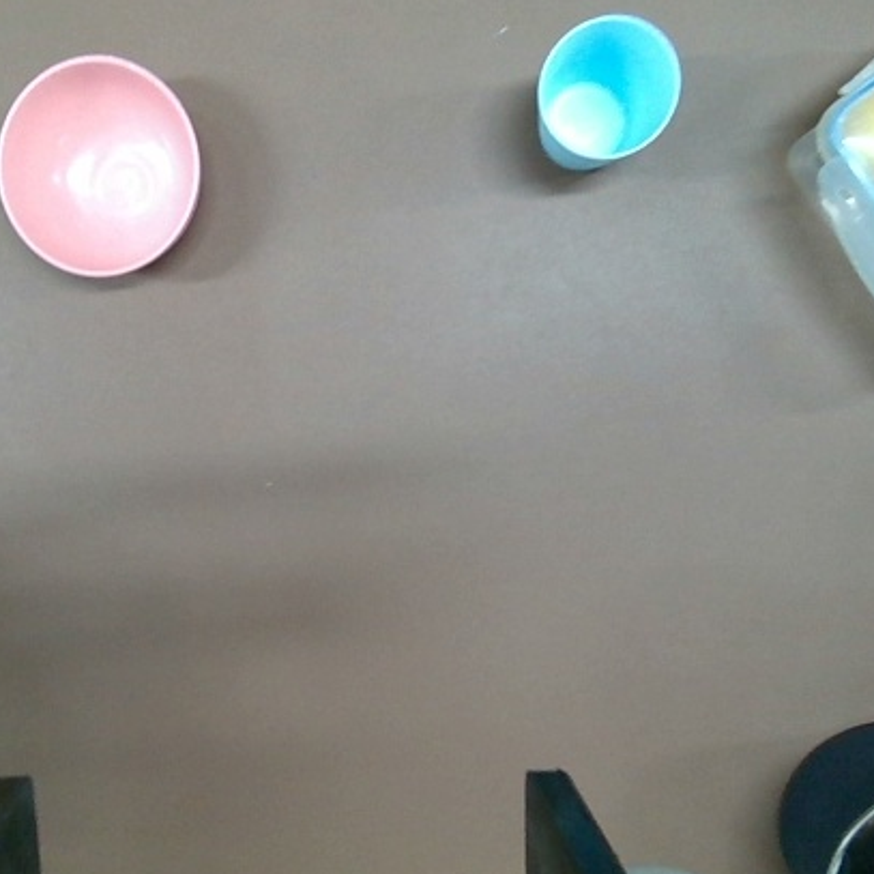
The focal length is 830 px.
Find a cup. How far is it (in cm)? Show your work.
Location: (608, 84)
Opposite edges: (608, 16), (608, 162)
Size in the image = 162 - 16 = 146 px
Actual size ~ 9.0 cm
Depth = focal length * actual size / size in the image = 830 * 9.0 / 146 = 51.2 cm
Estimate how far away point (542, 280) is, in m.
0.554
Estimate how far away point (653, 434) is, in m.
0.561
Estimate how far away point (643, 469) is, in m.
0.565
